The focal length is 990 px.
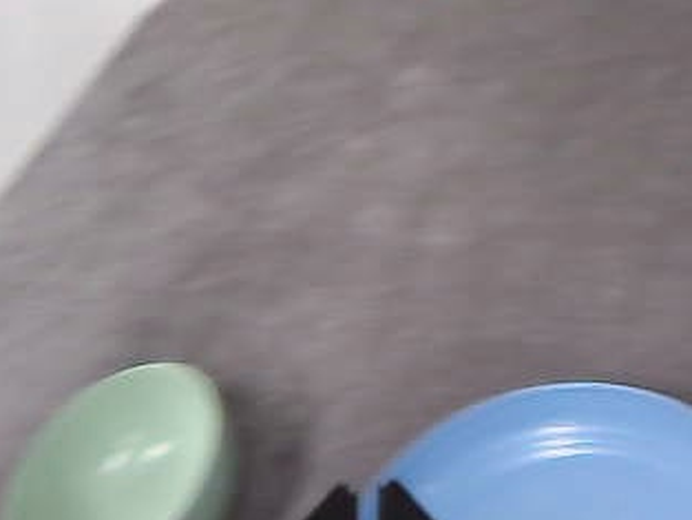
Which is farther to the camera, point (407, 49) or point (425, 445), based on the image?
point (407, 49)

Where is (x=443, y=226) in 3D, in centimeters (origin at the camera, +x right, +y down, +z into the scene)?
(5.7, -1.9, 58.3)

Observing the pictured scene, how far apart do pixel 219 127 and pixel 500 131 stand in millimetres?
272

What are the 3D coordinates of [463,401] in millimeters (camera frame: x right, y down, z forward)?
(58, 70, 489)

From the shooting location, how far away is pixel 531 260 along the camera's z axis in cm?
52.9

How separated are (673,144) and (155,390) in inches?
12.34

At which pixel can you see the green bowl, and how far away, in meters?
(118, 483), 0.575 meters

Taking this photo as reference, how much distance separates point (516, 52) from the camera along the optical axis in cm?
66.3

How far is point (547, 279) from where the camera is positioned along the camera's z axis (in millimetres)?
514

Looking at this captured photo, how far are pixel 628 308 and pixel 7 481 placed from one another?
401 millimetres

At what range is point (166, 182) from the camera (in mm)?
784

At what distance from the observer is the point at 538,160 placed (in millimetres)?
579

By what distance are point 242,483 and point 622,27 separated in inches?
14.24

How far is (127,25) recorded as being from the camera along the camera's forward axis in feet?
3.488

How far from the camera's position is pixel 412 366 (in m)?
0.521

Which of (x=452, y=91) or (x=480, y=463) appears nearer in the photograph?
(x=480, y=463)

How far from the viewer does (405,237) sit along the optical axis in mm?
593

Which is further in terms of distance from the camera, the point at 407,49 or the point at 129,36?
the point at 129,36
